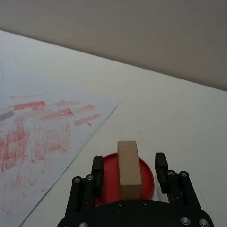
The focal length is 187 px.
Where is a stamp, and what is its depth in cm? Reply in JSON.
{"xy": [130, 170], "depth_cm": 15.1}
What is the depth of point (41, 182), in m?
0.19
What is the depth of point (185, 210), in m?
0.10
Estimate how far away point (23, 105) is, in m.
0.28
